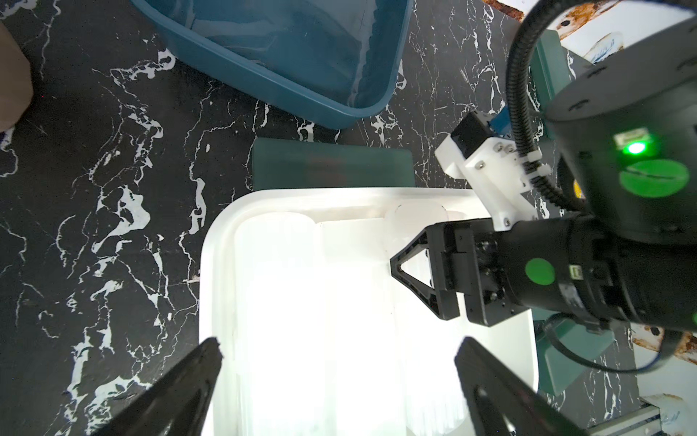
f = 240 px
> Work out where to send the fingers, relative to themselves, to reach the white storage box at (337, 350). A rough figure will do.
0 centimetres left / 15 centimetres down / 11 centimetres forward.
